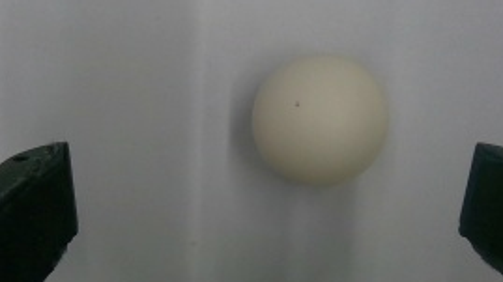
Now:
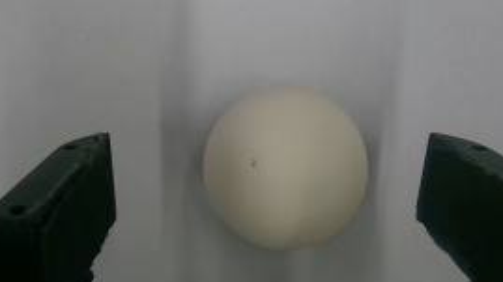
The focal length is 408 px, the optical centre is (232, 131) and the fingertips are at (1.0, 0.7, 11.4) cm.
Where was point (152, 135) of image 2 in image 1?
[192, 102]
